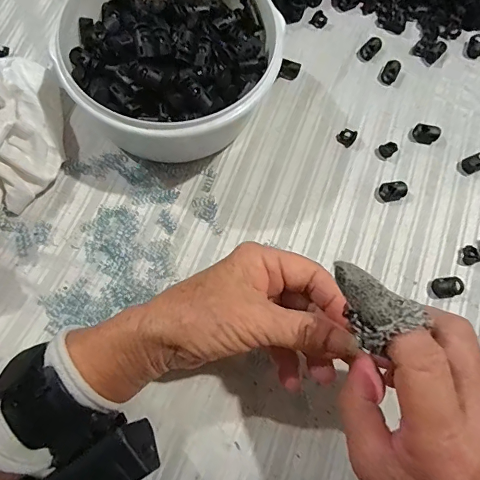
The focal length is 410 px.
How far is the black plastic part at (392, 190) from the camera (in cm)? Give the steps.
Opposite edges: (377, 194), (408, 188)
Actual size ≈ 2.6 cm
Size in pixels = √((408 - 377)² + (194 - 188)²) = 32 px
Distance from the camera = focal length × actual size / size in pixels = 410 × 2.6 / 32 = 33.3 cm
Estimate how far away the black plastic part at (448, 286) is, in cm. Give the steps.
Opposite edges: (428, 290), (464, 286)
Actual size ≈ 2.8 cm
Size in pixels = √((464 - 428)² + (290 - 286)²) = 36 px
Distance from the camera = focal length × actual size / size in pixels = 410 × 2.8 / 36 = 31.9 cm
